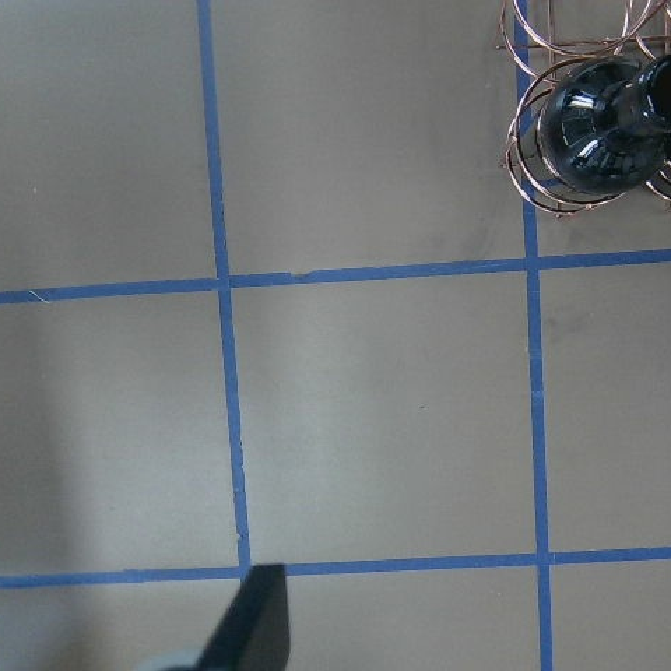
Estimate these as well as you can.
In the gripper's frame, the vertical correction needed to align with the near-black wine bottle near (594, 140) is 14 centimeters up.
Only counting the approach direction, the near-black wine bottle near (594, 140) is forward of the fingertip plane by 18 centimeters.
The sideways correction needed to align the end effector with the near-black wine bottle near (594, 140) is 7 centimeters to the right.
